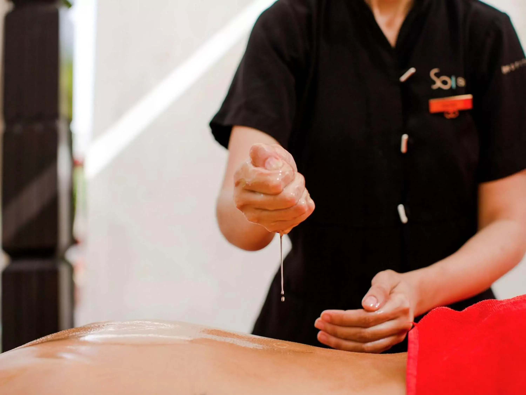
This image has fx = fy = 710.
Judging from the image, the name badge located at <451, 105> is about 7 cm long.
